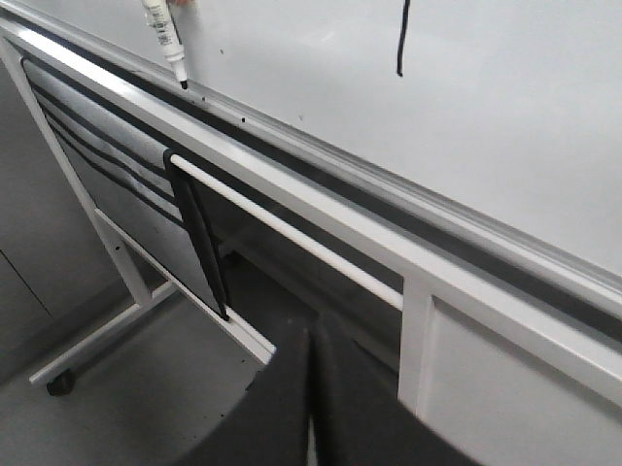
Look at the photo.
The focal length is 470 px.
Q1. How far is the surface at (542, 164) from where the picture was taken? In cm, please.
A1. 19.3 cm

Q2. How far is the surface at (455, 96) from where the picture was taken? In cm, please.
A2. 20.5 cm

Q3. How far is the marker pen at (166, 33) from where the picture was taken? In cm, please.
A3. 31.2 cm

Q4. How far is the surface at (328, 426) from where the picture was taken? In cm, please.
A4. 7.6 cm

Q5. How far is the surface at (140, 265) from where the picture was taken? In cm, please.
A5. 116.7 cm

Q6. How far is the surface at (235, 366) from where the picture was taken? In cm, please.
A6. 115.3 cm

